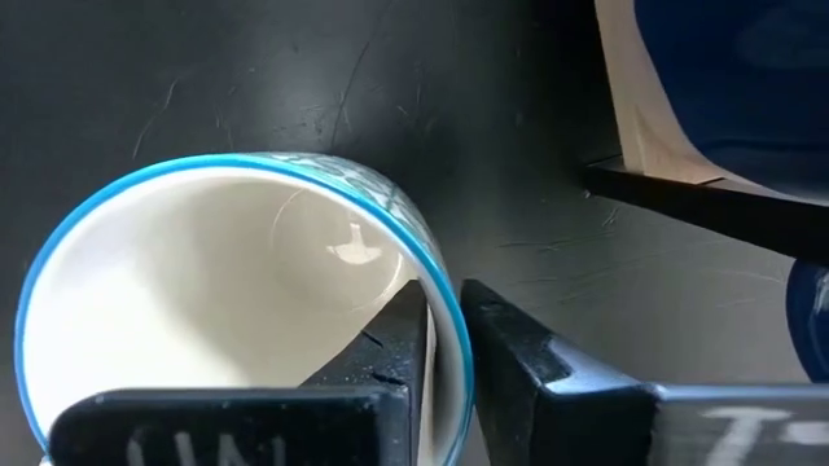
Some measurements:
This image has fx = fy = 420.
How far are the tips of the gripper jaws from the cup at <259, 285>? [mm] 75 mm.
